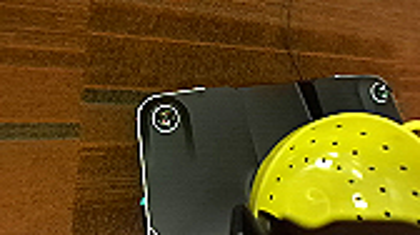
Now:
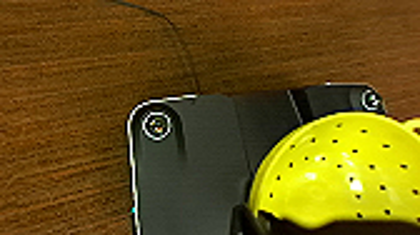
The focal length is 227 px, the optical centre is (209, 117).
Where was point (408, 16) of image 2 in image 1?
out of view
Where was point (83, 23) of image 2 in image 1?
out of view
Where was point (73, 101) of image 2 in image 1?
[114, 37]
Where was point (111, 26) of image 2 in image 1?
out of view
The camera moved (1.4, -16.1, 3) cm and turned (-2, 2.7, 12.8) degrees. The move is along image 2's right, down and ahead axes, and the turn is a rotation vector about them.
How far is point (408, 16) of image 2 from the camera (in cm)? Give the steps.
In image 1: out of view, so can't triangulate
Depth ~ 107.3 cm
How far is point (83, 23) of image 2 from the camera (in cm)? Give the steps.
In image 1: out of view, so can't triangulate
Depth ~ 74.5 cm
